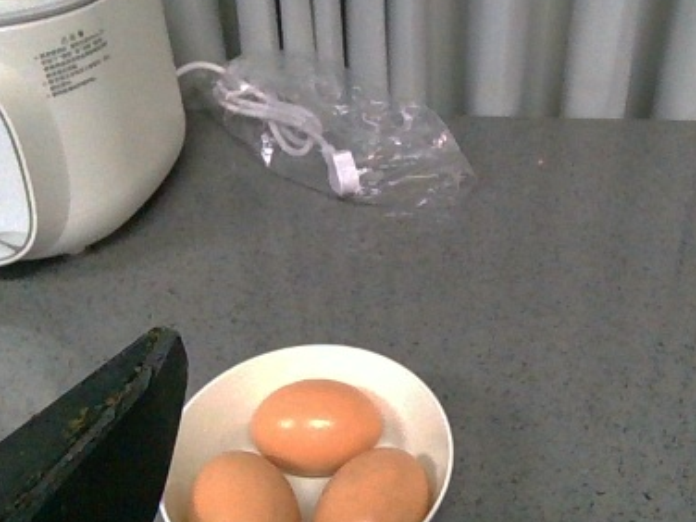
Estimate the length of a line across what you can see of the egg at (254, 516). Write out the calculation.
Actual size ≈ 4.2 cm
Edges: (189, 516), (298, 516)
Apparent size = 298 - 189 = 109 px
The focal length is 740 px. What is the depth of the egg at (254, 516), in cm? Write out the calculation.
Distance = focal length · actual size / apparent size = 740 · 4.2 / 109 = 28.5 cm
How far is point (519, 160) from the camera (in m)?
0.608
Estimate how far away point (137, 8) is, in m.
0.472
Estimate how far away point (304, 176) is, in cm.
57.3
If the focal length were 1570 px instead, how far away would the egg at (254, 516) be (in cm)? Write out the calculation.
Distance = focal length · actual size / apparent size = 1570 · 4.2 / 109 = 60.5 cm
